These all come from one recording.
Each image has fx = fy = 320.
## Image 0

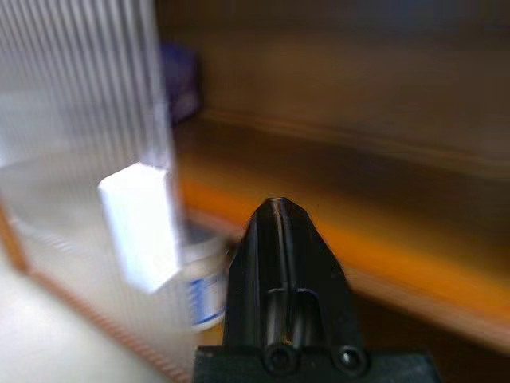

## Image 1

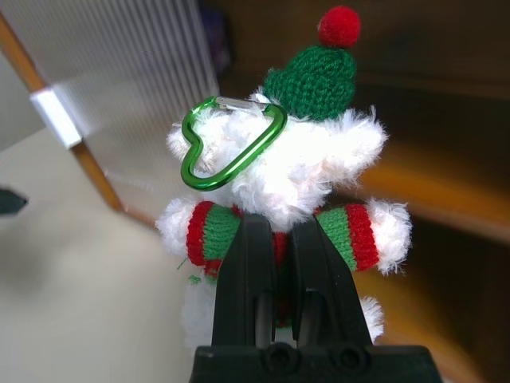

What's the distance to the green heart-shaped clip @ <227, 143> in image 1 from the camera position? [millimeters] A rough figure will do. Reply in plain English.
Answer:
From the lens, the green heart-shaped clip @ <227, 143> in image 1 is about 109 millimeters away.
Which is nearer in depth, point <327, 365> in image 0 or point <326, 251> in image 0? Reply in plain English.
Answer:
In the depth comparison of point <327, 365> in image 0 and point <326, 251> in image 0, the closer one is point <327, 365> in image 0.
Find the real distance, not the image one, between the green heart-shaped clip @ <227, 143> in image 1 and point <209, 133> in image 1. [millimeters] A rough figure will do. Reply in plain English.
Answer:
The Euclidean distance from the green heart-shaped clip @ <227, 143> in image 1 to point <209, 133> in image 1 measures 9 millimeters.
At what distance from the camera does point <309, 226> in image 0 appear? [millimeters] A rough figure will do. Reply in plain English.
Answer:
The range from the camera to point <309, 226> in image 0 is 87 millimeters.
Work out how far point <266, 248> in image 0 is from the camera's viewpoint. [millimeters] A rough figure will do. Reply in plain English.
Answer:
The z-distance from the camera to point <266, 248> in image 0 is 80 millimeters.
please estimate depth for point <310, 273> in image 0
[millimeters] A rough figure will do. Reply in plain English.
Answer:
Point <310, 273> in image 0 lies at roughly 73 millimeters from the camera.
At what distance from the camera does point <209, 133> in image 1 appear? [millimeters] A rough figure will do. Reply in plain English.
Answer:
The distance between the lens and point <209, 133> in image 1 is 113 millimeters.
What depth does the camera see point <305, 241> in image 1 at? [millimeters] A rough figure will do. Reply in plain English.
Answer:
The z-distance from the camera to point <305, 241> in image 1 is 86 millimeters.
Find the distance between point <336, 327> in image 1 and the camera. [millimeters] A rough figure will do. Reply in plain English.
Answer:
Along the camera's viewing axis, point <336, 327> in image 1 is 66 millimeters out.
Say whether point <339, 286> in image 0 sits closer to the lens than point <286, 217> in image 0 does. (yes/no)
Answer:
Yes.
